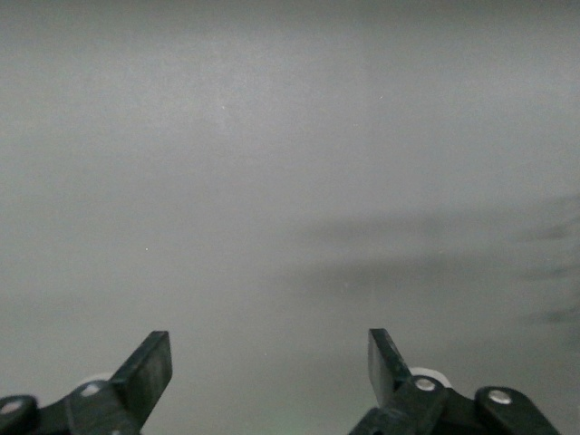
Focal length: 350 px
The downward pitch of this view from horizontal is 79 deg.
